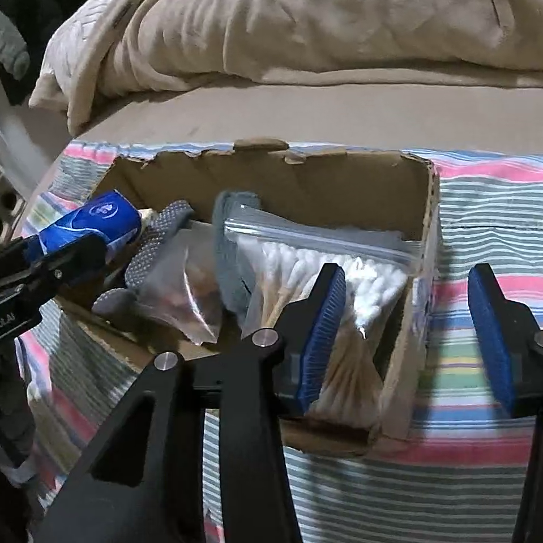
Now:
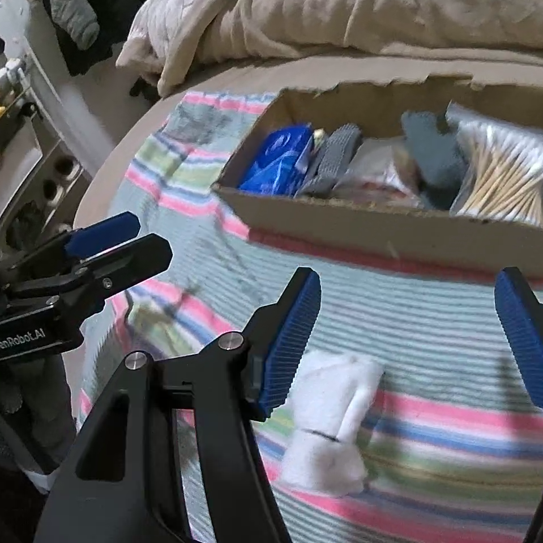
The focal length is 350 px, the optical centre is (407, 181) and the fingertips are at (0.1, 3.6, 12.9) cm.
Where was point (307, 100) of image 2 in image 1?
[138, 169]
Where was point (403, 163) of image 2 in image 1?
[202, 275]
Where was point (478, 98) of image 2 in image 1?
[303, 172]
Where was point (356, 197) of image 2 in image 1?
[154, 315]
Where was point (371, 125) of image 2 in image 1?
[203, 201]
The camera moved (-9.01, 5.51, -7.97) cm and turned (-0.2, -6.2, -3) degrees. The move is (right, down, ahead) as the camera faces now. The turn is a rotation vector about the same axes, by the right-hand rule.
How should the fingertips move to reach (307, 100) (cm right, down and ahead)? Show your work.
Match in image 1: (138, 169)
Lens distortion: too large to triangulate
Depth by eye ≈ 30.9 cm
Right of the camera ≈ -9.3 cm
Down from the camera ≈ -7.5 cm
Offset = (right, down, depth) − fingertips = (-9.3, -7.5, 30.9) − (0.1, 3.6, 12.9) = (-9.4, -11.1, 18.0) cm
Between the fingers? no
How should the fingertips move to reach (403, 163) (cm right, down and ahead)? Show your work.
Match in image 1: (202, 275)
Lens distortion: too large to triangulate
Depth by eye ≈ 23.9 cm
Right of the camera = (x − centre x) × depth ÷ focal length = (403 − 407) × 23.9 ÷ 350 = -0.3 cm
Down from the camera = (y − centre y) × depth ÷ focal length = (163 − 181) × 23.9 ÷ 350 = -1.2 cm
Offset = (right, down, depth) − fingertips = (-0.3, -1.2, 23.9) − (0.1, 3.6, 12.9) = (-0.4, -4.8, 11.0) cm
Between the fingers? no
